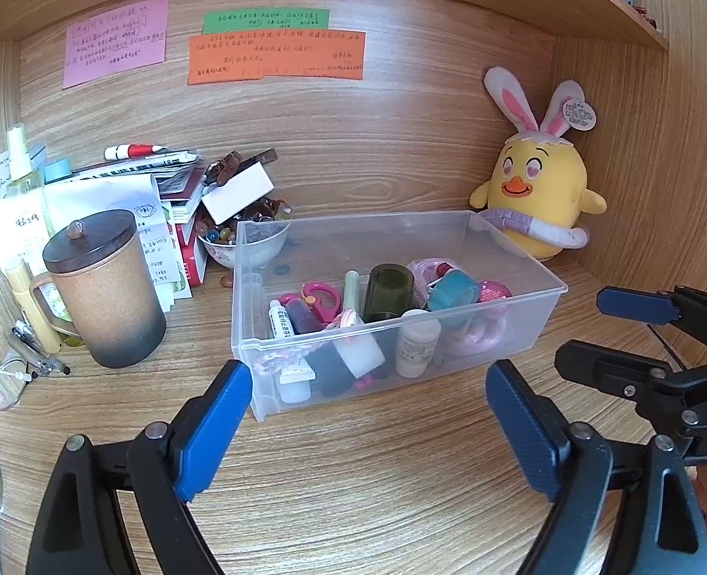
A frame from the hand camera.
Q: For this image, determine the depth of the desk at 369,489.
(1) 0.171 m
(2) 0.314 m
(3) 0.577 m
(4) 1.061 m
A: (1) 0.171 m
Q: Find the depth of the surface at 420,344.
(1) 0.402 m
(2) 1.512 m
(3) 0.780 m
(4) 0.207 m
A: (4) 0.207 m
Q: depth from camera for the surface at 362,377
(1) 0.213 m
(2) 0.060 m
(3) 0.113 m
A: (1) 0.213 m
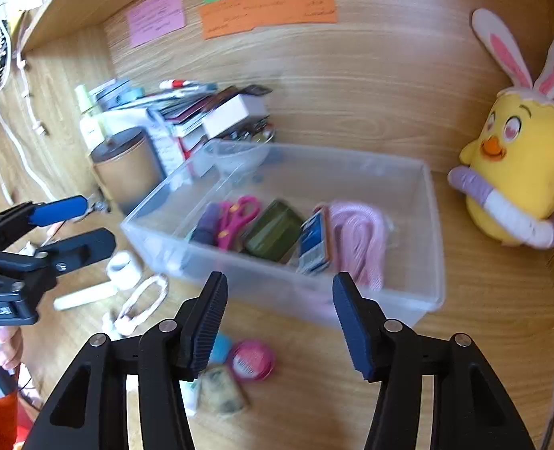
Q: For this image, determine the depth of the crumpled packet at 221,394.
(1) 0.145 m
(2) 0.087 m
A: (1) 0.145 m
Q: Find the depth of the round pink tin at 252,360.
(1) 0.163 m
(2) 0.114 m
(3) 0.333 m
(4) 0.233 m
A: (1) 0.163 m
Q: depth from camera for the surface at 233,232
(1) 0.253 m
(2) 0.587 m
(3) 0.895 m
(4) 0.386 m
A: (1) 0.253 m
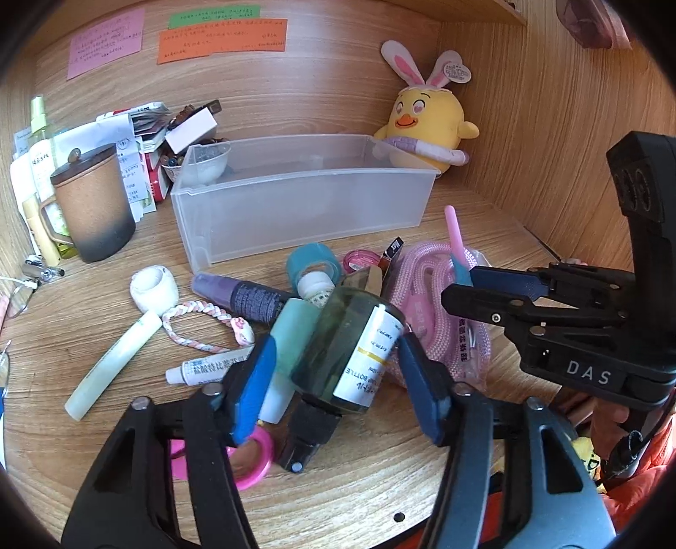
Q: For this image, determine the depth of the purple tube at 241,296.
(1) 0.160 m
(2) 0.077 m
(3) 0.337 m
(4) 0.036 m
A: (1) 0.160 m
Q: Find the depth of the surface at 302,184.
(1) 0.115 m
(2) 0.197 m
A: (2) 0.197 m
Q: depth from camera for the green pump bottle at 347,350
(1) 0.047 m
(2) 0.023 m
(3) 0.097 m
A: (3) 0.097 m
